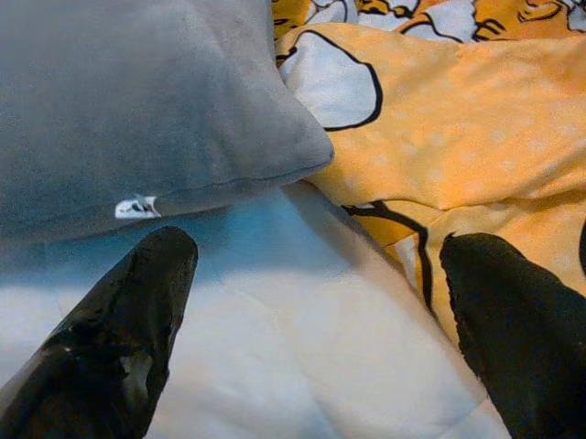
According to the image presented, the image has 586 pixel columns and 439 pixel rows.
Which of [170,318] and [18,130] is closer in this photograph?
[170,318]

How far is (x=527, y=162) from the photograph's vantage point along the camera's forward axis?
0.24 metres

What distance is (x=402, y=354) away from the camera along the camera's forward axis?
226 millimetres

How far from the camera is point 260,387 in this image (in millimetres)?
227

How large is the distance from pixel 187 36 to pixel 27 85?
8.2cm

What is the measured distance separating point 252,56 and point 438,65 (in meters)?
0.23

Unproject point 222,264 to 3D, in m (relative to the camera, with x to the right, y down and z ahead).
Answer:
(-0.050, 0.034, 0.263)

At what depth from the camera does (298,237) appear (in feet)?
0.89

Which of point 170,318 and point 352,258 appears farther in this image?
point 352,258

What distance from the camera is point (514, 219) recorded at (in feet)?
0.77

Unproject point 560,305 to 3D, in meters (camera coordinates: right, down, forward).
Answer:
(0.047, 0.015, 0.065)

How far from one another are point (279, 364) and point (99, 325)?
0.19 metres

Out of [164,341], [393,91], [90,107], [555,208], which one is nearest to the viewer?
[164,341]

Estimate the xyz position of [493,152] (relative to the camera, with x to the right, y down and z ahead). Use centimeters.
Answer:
(13.5, -4.4, 25.1)

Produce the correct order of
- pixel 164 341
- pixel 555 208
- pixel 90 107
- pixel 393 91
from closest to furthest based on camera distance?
pixel 164 341 → pixel 90 107 → pixel 555 208 → pixel 393 91

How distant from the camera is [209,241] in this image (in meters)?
0.27

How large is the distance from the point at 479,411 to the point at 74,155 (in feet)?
0.83

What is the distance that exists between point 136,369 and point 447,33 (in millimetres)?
487

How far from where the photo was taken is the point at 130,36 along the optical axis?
0.17 meters

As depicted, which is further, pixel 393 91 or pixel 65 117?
pixel 393 91

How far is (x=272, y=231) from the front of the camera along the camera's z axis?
0.28 meters

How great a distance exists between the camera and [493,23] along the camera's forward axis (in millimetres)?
450

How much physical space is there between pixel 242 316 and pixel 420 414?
0.398 ft
